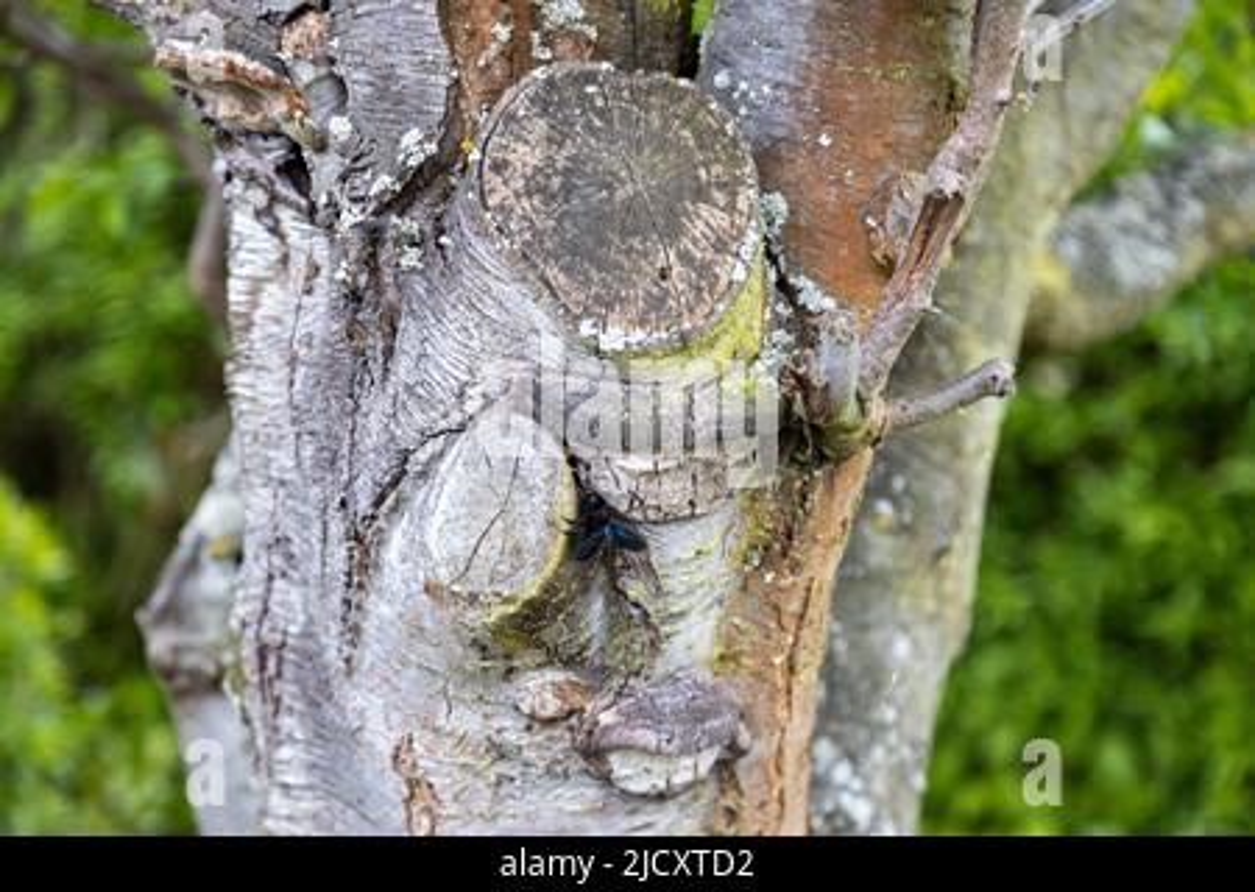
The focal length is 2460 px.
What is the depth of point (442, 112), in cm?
83.8
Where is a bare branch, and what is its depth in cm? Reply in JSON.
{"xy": [952, 397], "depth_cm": 85.4}
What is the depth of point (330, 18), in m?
0.852
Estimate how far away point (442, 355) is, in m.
0.830
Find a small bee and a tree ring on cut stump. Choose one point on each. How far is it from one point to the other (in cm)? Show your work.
Small bee: pixel (601, 531), depth ≈ 82.2 cm
Tree ring on cut stump: pixel (623, 204), depth ≈ 79.5 cm
Gap across the image ≈ 10.7 cm
Depth gap = 82.2 - 79.5 = 2.7 cm
Straight-line distance = √(gap across the image² + depth gap²) = √(10.7² + 2.7²) = 11.0 cm
